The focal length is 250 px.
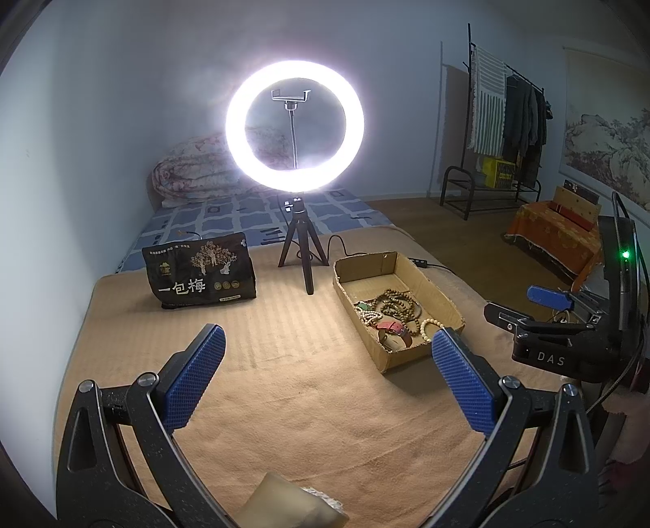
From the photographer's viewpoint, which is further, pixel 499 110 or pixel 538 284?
pixel 499 110

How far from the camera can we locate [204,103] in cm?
122.9

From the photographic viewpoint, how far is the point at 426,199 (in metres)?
2.14

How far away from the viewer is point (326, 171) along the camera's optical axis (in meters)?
0.47

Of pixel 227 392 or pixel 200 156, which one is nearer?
pixel 227 392

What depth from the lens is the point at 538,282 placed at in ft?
3.48

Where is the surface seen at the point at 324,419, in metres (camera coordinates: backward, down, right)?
(-0.298, 0.229, -0.002)

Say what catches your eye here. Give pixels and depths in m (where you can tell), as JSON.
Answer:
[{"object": "cream bead bracelet", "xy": [430, 325]}, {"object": "red watch strap", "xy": [392, 328], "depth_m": 0.371}, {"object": "black snack bag", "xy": [201, 269], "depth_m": 0.470}, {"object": "shallow cardboard box", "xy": [410, 358], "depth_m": 0.356}, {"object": "tripod", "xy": [305, 254], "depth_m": 0.538}]

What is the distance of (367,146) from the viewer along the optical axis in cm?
179.9

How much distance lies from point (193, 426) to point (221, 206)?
3.120 ft

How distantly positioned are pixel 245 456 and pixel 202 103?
5.624 feet

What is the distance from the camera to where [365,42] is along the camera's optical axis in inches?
51.79

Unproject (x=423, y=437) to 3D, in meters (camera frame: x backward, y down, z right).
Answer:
(-0.263, 0.253, 0.135)

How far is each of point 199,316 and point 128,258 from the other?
49.5 centimetres

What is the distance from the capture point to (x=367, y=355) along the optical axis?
39.8cm

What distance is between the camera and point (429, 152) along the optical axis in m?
1.97

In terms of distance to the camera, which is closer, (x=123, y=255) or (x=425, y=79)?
(x=123, y=255)

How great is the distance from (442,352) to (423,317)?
0.40m
